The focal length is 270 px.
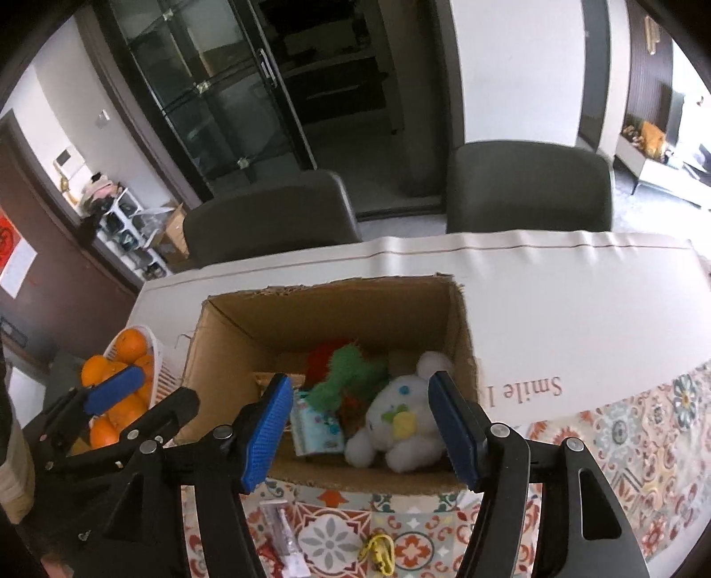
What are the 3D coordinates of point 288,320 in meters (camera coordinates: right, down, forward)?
(-0.070, 0.014, 0.264)

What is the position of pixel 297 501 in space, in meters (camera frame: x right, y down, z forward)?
(-0.074, 0.231, 0.259)

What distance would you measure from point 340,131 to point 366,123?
11.24 inches

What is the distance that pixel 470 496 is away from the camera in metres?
0.22

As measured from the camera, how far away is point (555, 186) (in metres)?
0.36

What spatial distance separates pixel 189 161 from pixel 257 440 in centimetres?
166.3

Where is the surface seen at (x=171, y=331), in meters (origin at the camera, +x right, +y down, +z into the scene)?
(-0.376, 0.050, 0.452)

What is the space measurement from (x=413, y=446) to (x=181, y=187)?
1.70m

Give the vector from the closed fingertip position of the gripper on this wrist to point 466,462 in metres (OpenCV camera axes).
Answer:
(0.032, 0.012, -0.058)

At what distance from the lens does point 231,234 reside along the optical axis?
475mm

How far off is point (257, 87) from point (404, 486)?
54.67 inches

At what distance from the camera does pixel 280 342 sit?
1.035 ft

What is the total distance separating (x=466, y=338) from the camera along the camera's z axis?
0.17 meters

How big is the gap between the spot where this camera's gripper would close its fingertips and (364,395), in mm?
157

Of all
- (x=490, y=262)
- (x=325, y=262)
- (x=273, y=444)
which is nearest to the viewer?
(x=273, y=444)

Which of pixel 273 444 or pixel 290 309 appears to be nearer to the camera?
pixel 273 444

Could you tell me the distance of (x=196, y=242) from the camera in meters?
0.49

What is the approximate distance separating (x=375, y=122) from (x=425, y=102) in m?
1.59

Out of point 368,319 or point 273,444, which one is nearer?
point 273,444

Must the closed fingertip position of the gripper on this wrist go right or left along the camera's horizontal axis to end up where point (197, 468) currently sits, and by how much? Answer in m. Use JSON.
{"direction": "left", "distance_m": 0.047}

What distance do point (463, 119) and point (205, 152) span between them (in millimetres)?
1299

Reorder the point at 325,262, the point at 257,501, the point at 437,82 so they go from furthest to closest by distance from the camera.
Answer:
the point at 437,82, the point at 325,262, the point at 257,501

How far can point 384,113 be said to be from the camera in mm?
2432

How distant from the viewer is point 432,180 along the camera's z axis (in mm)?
1453

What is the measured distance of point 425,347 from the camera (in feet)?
0.96

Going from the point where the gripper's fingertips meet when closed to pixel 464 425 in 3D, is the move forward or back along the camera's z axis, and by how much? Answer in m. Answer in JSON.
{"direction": "back", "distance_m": 0.049}

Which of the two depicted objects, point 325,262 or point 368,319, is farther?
point 325,262
